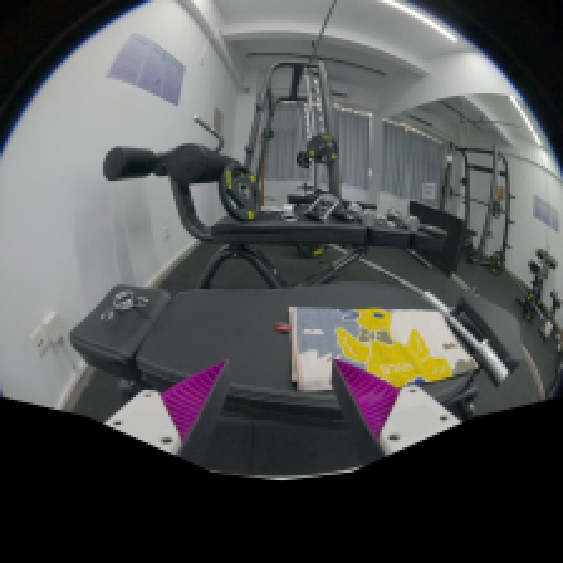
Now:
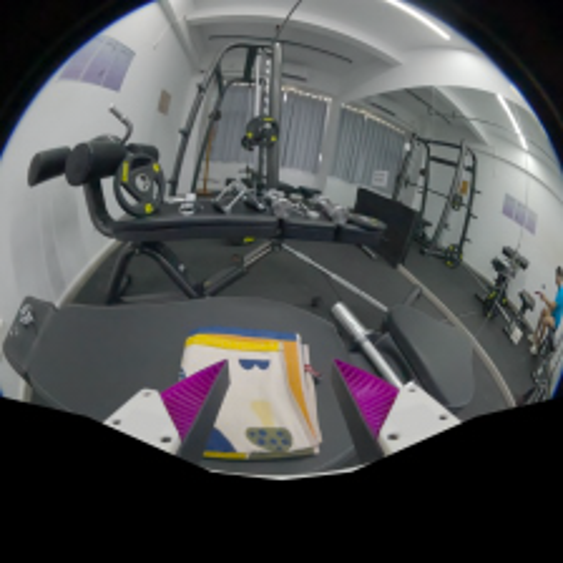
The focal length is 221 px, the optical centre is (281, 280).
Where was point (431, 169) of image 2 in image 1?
[470, 178]
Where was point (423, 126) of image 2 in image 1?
[458, 135]
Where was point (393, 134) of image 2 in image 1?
[433, 145]
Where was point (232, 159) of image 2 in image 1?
[287, 177]
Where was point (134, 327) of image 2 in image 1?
[288, 303]
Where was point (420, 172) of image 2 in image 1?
[462, 181]
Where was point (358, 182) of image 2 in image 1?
[406, 195]
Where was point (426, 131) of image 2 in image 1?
[461, 140]
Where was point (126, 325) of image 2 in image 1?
[279, 302]
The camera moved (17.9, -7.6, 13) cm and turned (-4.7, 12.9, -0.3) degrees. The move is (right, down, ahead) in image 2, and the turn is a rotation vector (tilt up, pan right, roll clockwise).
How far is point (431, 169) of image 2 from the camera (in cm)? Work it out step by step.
Match in image 1: (470, 178)
Lens distortion: too large to triangulate
Depth by eye ~ 398.7 cm
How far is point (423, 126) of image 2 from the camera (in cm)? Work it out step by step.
Match in image 1: (458, 135)
Lens distortion: too large to triangulate
Depth by eye ~ 377.4 cm
